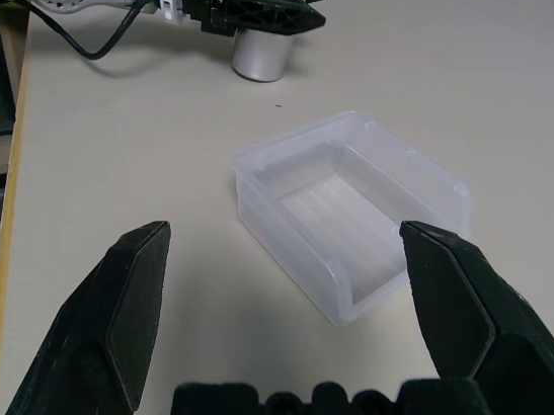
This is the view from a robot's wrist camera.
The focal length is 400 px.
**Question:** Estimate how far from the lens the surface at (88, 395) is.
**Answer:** About 7.2 centimetres.

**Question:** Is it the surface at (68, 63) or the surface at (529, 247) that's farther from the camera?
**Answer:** The surface at (68, 63).

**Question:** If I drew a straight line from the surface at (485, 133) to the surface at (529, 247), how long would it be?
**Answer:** About 13.4 centimetres.

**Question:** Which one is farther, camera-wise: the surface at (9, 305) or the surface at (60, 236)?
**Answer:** The surface at (60, 236).

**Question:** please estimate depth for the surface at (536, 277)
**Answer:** About 24.0 centimetres.

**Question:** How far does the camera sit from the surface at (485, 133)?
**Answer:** About 35.6 centimetres.

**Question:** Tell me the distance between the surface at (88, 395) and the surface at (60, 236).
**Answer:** About 16.7 centimetres.

